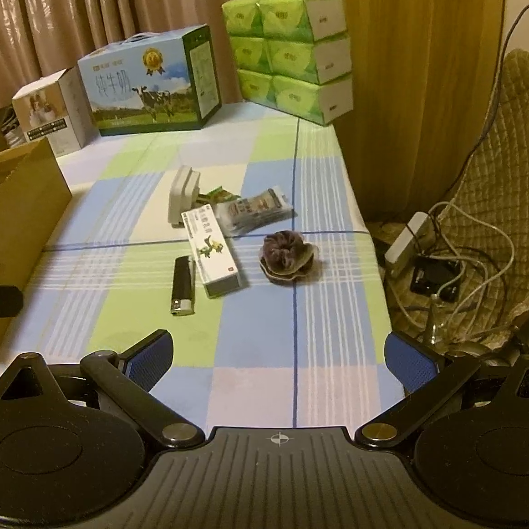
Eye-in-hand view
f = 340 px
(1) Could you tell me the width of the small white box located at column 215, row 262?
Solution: approx. 1.5 in
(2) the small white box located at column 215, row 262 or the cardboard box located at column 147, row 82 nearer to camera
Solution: the small white box
